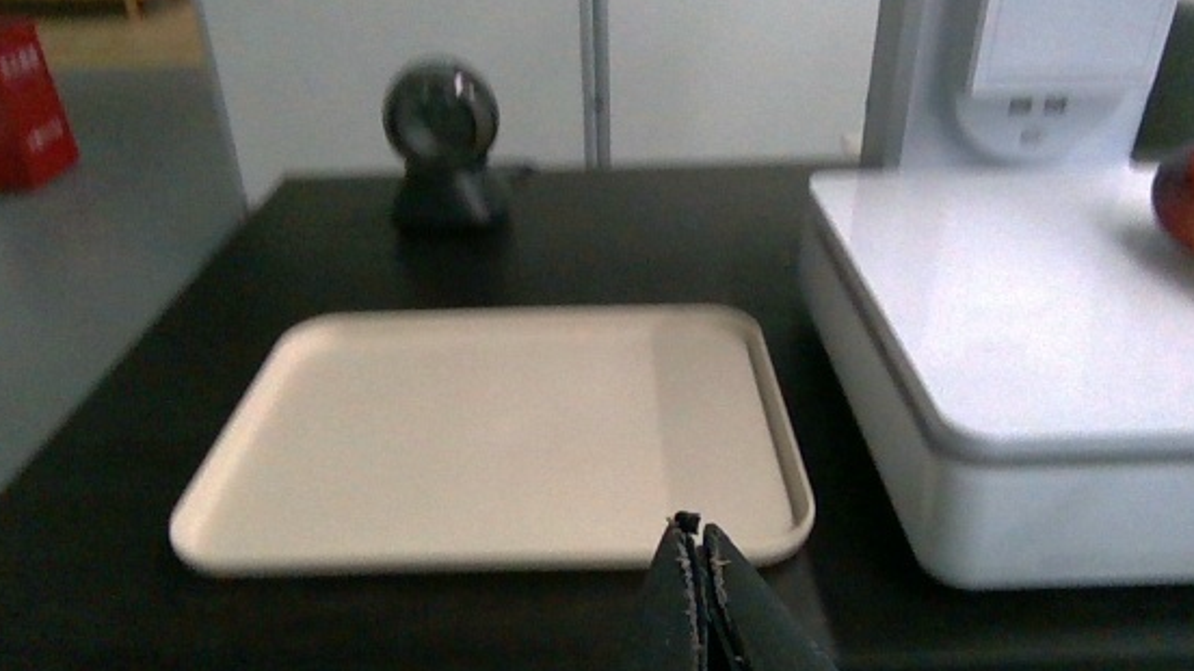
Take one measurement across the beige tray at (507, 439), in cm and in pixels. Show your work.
Physical size ≈ 30.1 cm
Edges: (215, 447), (790, 432)
Size in pixels = √((790 − 215)² + (447 − 432)²) = 575 px
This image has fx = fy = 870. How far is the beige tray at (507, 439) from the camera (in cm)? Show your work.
Depth = focal length × physical size / size in pixels = 870 × 30.1 / 575 = 45.5 cm
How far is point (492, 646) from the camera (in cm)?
36.1
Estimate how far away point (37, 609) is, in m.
0.384
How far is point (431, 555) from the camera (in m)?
0.394
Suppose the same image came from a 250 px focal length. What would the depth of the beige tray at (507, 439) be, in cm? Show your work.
Depth = focal length × physical size / size in pixels = 250 × 30.1 / 575 = 13.1 cm
